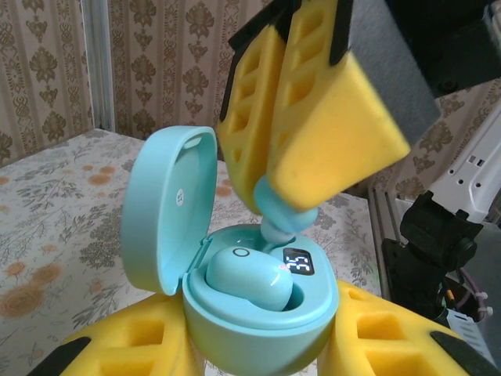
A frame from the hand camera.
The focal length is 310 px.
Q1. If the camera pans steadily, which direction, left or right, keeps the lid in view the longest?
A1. left

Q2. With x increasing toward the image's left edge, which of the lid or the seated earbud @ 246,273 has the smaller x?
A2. the seated earbud

